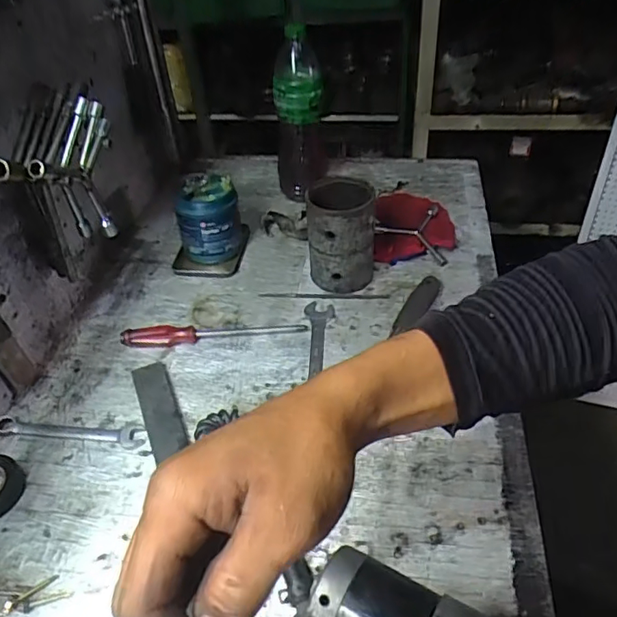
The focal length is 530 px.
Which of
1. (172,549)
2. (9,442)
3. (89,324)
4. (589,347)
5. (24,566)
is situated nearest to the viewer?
(172,549)

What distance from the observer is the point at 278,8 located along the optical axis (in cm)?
132.5

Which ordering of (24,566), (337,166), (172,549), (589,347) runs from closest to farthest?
(172,549)
(589,347)
(24,566)
(337,166)

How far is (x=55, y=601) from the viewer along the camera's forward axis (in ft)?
1.537

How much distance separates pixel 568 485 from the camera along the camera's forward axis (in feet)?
4.832

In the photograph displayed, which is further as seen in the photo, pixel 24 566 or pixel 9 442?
pixel 9 442

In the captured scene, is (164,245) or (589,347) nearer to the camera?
(589,347)

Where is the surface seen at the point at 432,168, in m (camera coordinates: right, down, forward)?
(0.234, -0.263, 1.003)

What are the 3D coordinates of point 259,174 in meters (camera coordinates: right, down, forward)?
(-0.093, -0.255, 1.018)

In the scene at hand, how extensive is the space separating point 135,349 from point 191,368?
0.278 feet

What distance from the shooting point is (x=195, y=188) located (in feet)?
2.661

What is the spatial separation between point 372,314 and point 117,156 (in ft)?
1.567

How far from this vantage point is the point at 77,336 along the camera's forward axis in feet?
2.342

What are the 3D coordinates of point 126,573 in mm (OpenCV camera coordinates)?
(-70, 102, 206)

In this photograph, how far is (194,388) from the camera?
25.28 inches

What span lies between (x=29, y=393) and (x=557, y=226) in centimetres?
149.7

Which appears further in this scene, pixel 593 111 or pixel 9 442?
pixel 593 111

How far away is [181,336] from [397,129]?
51.82 inches

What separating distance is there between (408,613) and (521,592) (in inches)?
5.35

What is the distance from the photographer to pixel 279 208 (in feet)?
2.999

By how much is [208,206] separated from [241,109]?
3.656 feet

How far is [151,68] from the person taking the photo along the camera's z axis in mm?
878

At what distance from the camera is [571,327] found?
0.301 metres
